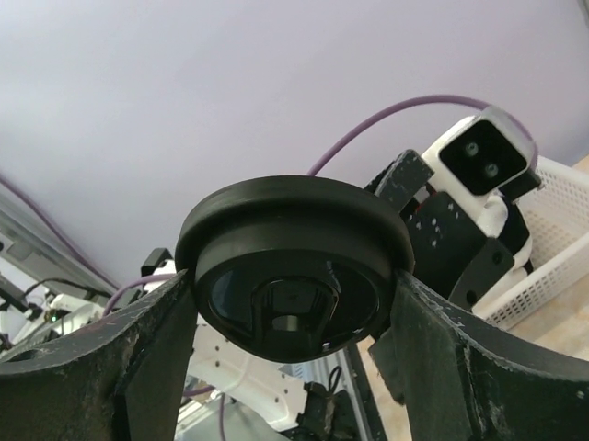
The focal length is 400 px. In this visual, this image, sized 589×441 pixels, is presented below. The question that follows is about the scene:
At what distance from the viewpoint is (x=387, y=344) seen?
20.8 cm

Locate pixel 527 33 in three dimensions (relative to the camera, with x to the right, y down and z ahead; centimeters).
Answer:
(40.7, -32.7, 67.7)

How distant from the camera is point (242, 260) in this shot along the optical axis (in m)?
0.122

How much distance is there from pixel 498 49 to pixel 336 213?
2.377 feet

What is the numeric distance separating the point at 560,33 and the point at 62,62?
843 mm

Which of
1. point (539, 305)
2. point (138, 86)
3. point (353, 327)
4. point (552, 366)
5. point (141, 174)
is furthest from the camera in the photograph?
point (141, 174)

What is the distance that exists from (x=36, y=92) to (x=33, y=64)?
4.3 centimetres

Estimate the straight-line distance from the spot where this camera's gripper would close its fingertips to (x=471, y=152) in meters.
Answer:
0.162

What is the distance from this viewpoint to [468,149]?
0.247 metres

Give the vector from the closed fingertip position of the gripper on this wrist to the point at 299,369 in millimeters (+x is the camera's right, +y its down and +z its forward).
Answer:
(10, 298, 699)

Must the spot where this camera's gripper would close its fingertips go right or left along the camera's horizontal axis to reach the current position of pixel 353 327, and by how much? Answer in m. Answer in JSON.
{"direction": "right", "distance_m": 0.022}

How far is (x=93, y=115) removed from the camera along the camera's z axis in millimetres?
682

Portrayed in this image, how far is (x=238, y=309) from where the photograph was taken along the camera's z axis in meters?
0.141

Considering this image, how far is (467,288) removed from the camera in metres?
0.220

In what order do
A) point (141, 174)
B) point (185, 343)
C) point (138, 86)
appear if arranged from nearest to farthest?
point (185, 343) < point (138, 86) < point (141, 174)

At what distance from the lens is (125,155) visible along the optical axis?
2.351 ft

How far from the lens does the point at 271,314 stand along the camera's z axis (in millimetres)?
143

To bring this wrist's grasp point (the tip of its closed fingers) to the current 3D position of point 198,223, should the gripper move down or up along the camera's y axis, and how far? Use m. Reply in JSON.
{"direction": "up", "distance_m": 0.020}

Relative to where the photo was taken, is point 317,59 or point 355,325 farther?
point 317,59

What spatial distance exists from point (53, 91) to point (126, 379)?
72.1 centimetres

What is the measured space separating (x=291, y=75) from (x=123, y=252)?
473 millimetres

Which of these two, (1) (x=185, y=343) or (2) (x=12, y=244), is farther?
(2) (x=12, y=244)

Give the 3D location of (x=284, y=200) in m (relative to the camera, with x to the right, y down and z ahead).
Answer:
(-0.003, -0.006, 0.121)

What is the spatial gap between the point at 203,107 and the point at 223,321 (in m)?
0.606

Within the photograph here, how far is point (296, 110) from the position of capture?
0.705 meters

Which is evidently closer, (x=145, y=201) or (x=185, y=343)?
(x=185, y=343)

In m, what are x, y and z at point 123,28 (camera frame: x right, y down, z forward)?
(-0.267, -0.301, 0.627)
